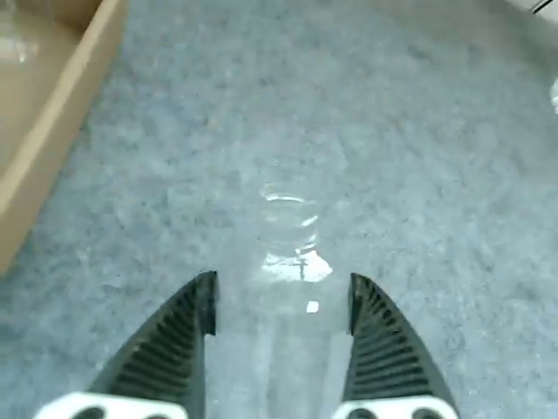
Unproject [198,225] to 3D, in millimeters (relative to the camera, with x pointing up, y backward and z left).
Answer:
(-8, -195, 45)

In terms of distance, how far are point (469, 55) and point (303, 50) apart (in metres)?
0.175

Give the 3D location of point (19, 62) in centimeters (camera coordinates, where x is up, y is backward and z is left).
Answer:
(7.2, -19.2, 13.2)

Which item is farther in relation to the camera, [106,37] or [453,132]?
[453,132]

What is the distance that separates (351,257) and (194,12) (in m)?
0.181

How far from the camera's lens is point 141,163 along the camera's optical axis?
0.197 metres

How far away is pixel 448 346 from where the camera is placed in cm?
22.3

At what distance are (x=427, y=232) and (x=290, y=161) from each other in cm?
9.9

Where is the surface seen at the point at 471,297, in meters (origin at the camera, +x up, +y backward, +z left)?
(-0.054, -0.243, -0.112)

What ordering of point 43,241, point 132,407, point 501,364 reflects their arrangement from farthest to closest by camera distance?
point 501,364 > point 43,241 > point 132,407

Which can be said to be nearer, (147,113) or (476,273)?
(147,113)

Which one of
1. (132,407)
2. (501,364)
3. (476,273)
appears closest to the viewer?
(132,407)

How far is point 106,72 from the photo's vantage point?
0.204 metres

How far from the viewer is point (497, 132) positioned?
12.77 inches

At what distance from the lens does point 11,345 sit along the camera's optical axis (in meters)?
0.149

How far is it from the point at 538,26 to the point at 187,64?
41.6cm

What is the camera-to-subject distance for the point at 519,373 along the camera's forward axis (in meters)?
0.233

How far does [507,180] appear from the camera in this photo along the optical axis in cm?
30.3

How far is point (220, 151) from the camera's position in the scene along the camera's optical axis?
0.712 feet

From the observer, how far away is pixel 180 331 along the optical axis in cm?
9.7

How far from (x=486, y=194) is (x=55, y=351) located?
279mm

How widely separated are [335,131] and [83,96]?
0.146 metres
